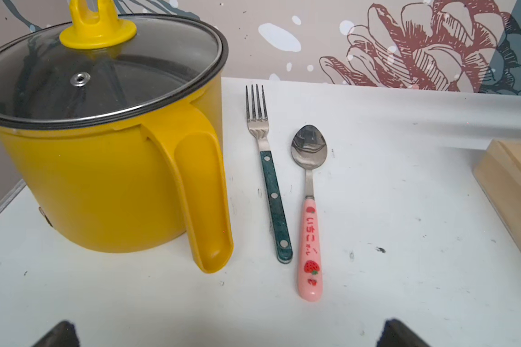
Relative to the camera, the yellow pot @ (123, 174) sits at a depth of 173 millimeters.
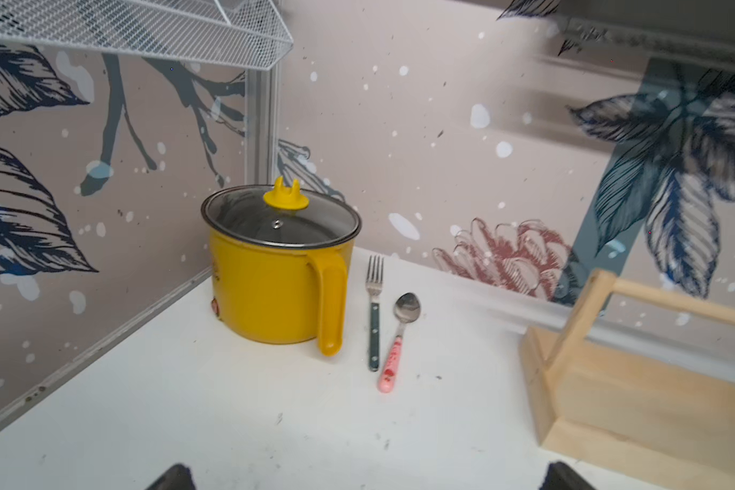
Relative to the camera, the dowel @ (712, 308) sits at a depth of 323 millimeters.
